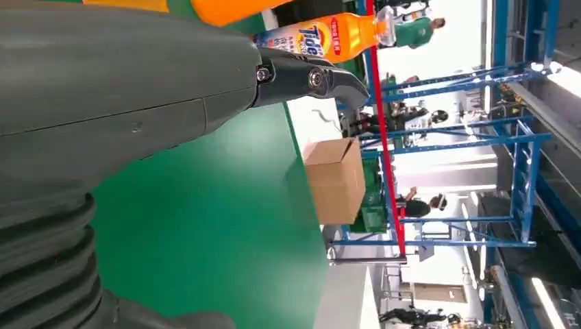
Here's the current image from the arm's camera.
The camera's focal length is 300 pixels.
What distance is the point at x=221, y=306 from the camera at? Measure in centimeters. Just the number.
45.7

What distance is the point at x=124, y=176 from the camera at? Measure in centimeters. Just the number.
32.5

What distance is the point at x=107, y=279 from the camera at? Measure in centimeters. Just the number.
29.8

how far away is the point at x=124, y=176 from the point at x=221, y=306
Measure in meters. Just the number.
0.255

